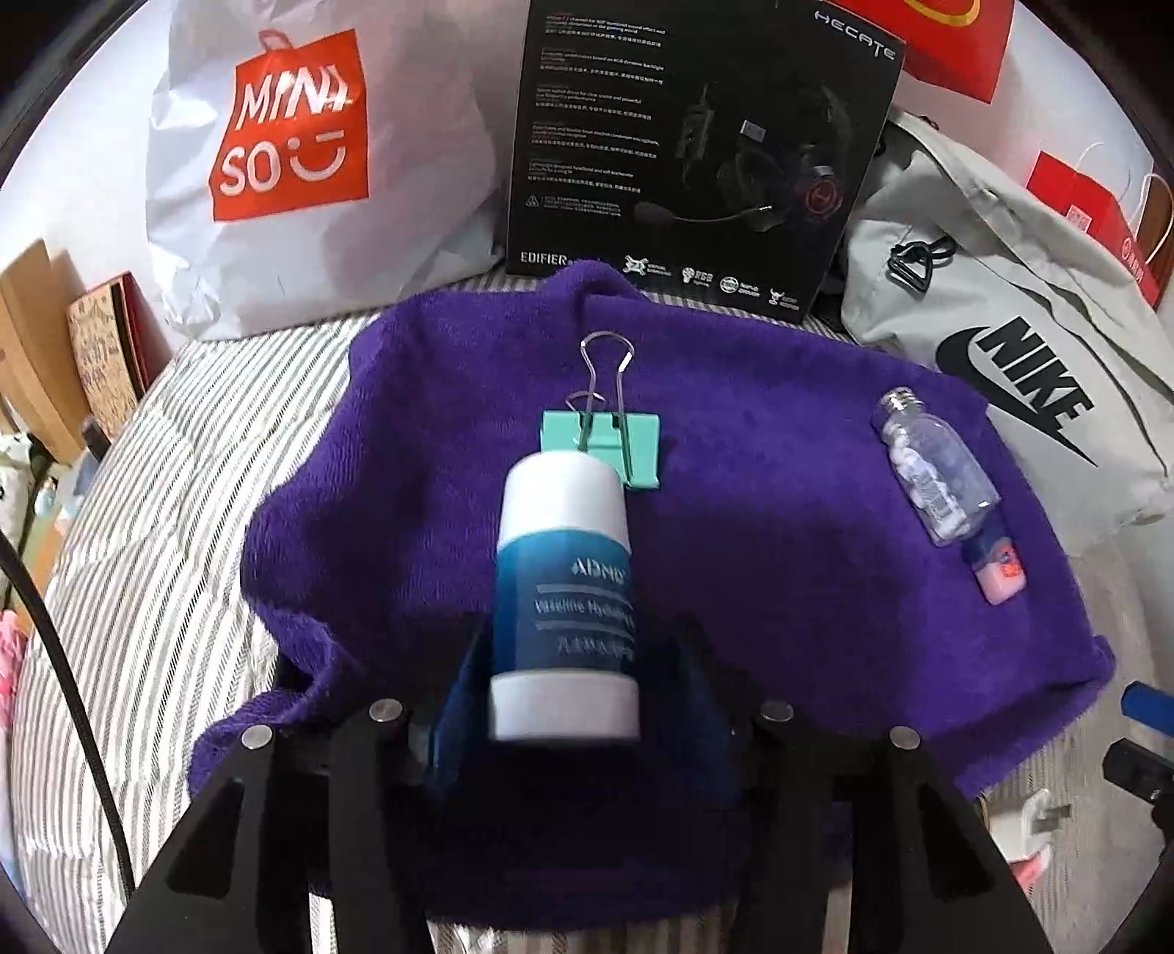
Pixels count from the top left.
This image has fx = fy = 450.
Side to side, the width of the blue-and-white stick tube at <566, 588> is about 33 millimeters.
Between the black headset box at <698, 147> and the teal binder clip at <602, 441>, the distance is 188 millimeters.
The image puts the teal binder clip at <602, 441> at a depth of 154 millimeters.
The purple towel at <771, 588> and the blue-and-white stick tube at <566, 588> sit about 83 millimeters from each other.
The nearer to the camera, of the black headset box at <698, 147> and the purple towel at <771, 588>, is the purple towel.
